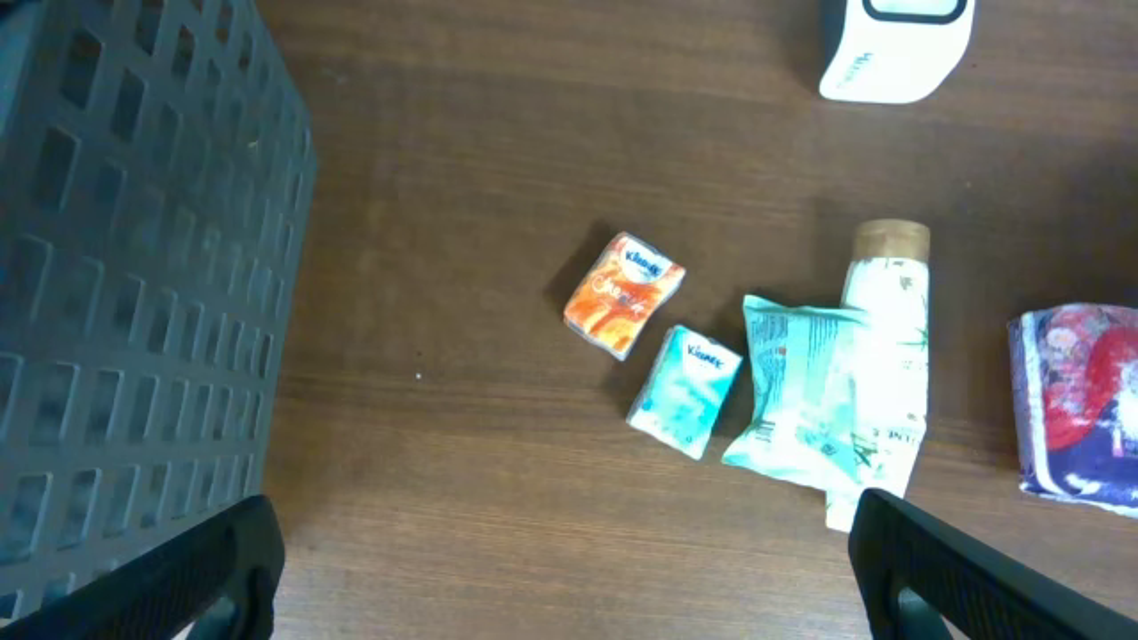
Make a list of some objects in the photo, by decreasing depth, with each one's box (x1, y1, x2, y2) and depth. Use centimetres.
- white plastic container: [820, 0, 976, 103], 40.6 cm
- orange small packet: [564, 233, 686, 361], 39.6 cm
- white tube with cap: [827, 220, 930, 532], 38.3 cm
- teal and white small packet: [628, 325, 741, 459], 37.7 cm
- teal plastic packet: [722, 295, 875, 491], 36.0 cm
- purple and red package: [1010, 304, 1138, 517], 35.8 cm
- gray plastic basket: [0, 0, 317, 619], 23.3 cm

